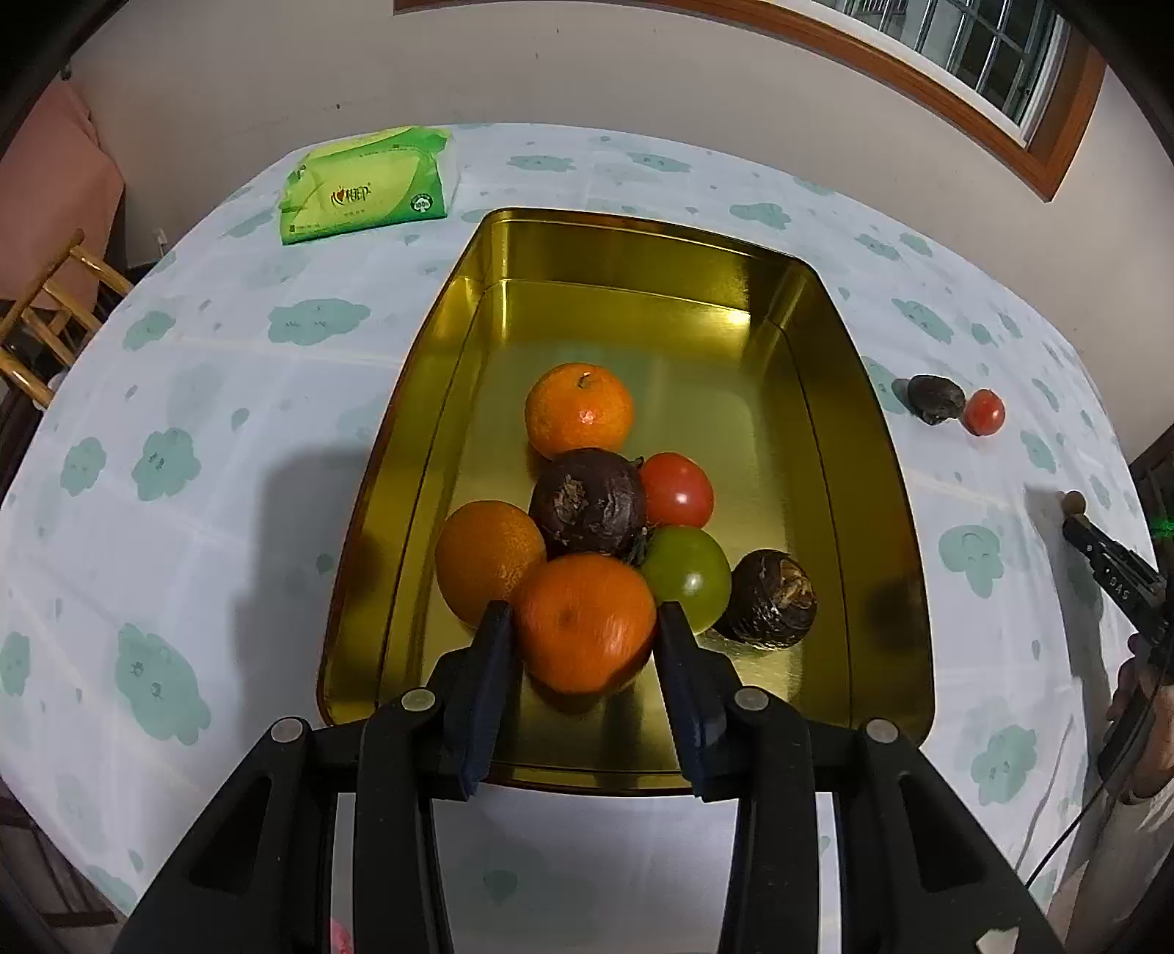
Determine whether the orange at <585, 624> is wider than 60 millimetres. no
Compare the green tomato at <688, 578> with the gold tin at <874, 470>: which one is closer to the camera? green tomato
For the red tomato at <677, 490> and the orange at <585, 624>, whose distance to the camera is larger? red tomato
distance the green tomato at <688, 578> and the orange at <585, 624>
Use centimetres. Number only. 4.1
